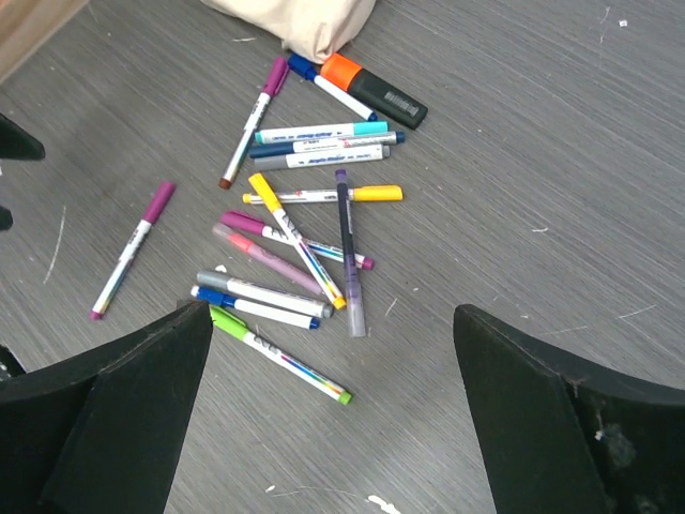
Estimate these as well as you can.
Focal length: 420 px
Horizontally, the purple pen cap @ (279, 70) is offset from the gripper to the left.
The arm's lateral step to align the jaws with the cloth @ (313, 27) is 1.9 cm left.
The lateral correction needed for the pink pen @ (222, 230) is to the left.
